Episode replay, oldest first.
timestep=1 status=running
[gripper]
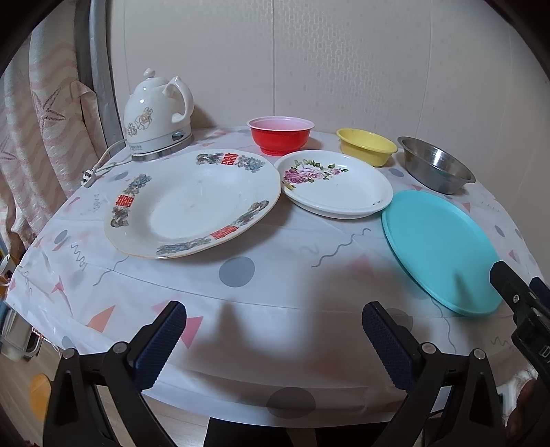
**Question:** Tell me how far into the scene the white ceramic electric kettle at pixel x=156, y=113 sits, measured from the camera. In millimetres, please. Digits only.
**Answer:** 294

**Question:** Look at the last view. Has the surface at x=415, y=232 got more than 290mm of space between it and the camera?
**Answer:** No

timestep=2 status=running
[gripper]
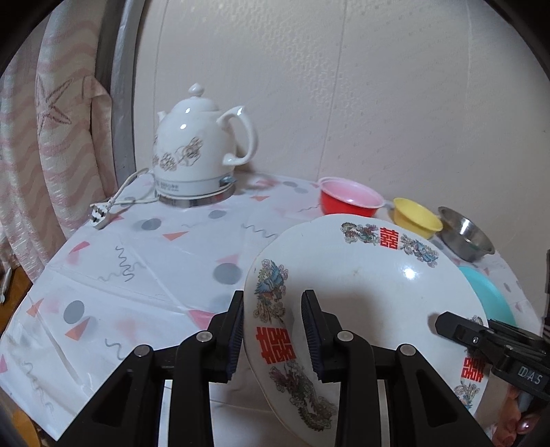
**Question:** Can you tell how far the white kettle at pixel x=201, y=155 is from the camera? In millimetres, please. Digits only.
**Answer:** 269

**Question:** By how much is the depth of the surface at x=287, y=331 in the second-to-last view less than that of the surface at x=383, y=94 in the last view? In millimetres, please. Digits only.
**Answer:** 192

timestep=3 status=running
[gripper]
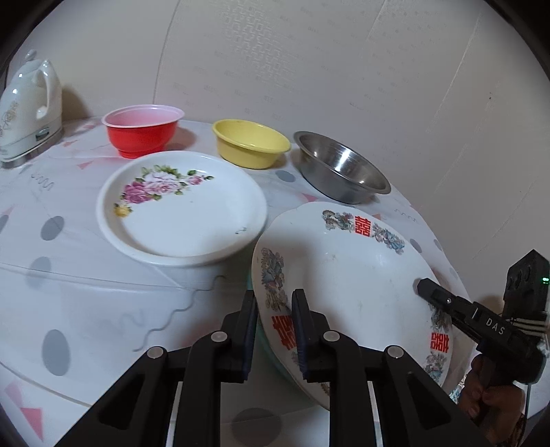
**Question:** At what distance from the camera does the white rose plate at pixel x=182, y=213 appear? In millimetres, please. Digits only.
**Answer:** 176

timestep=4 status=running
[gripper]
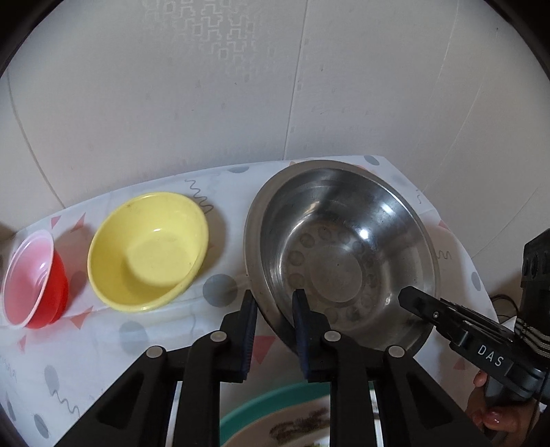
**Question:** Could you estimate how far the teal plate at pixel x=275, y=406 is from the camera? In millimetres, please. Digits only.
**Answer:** 111

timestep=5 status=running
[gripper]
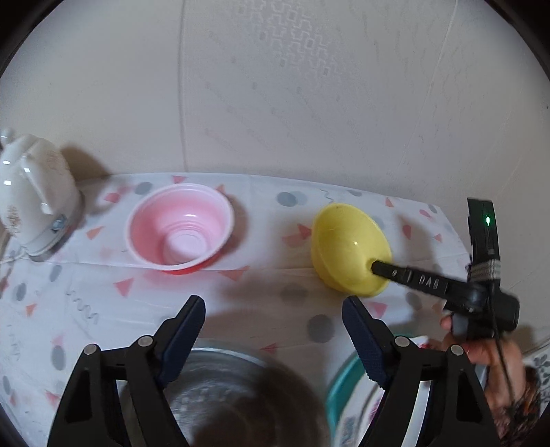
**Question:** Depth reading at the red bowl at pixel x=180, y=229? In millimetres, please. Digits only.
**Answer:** 245

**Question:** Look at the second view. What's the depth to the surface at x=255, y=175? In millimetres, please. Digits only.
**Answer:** 426

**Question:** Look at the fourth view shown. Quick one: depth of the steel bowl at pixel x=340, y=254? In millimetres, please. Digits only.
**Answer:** 185

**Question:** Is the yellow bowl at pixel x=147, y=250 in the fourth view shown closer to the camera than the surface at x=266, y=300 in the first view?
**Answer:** No

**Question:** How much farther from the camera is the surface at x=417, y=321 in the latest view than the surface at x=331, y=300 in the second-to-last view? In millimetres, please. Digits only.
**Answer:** 54

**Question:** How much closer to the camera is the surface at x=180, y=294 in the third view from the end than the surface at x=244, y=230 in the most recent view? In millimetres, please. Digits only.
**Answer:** 131

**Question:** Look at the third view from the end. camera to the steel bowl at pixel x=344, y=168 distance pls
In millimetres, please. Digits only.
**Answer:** 346

